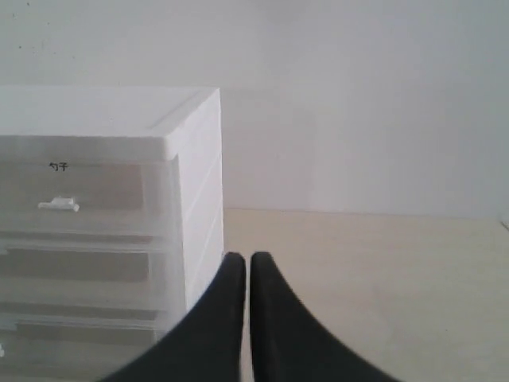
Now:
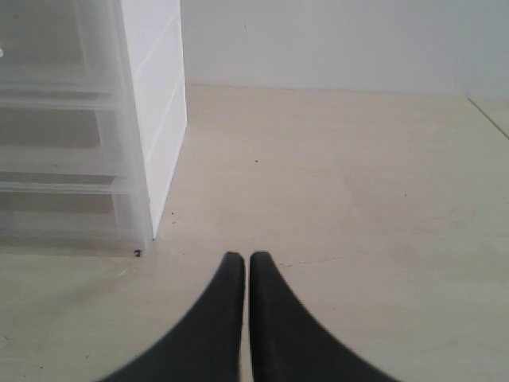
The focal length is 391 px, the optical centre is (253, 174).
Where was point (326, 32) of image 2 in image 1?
[352, 162]
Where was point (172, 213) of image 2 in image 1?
hidden
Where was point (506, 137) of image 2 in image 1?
out of view
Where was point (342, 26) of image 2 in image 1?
[367, 157]
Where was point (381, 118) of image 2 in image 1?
[412, 244]
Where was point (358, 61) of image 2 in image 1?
[384, 187]
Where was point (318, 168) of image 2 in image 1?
[352, 297]
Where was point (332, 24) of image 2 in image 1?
[357, 155]
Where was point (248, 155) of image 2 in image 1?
hidden
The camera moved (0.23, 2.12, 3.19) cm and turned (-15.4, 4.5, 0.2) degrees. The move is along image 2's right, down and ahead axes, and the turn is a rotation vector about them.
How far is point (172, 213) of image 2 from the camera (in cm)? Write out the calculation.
Same point in image 1: hidden, so can't triangulate
Depth by eye ≈ 34.2 cm
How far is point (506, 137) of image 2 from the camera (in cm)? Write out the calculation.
Same point in image 1: out of view, so can't triangulate
Depth by eye ≈ 49.0 cm
